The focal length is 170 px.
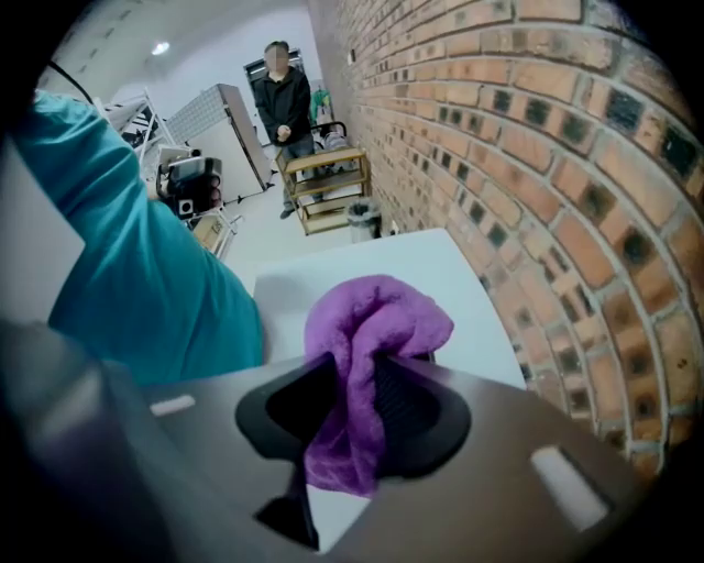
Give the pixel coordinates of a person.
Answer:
[287,92]

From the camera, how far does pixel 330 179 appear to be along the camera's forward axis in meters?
1.391

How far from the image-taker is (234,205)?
238.1 centimetres

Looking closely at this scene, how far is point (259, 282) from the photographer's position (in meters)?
0.447

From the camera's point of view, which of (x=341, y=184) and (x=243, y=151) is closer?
(x=341, y=184)

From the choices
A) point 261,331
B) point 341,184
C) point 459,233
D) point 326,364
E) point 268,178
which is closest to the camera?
point 326,364

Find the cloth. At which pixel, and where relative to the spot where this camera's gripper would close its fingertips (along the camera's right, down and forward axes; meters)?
[369,329], offset (0.017, -0.019, -0.003)

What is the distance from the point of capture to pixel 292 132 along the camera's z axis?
1.124m

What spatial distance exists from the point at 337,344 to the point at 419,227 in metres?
0.681

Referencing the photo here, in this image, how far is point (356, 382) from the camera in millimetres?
95

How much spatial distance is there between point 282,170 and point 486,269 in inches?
55.97

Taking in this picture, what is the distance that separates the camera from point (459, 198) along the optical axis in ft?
1.216

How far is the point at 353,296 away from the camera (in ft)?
0.356

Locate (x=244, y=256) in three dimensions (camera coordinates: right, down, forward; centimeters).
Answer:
(-119.5, -21.0, 163.1)

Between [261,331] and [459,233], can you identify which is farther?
[459,233]

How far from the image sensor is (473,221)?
0.343 m

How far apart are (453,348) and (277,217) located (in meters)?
2.197

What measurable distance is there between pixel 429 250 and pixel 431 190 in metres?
0.226

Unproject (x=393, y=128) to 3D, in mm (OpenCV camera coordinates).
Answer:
(181, -675, 599)
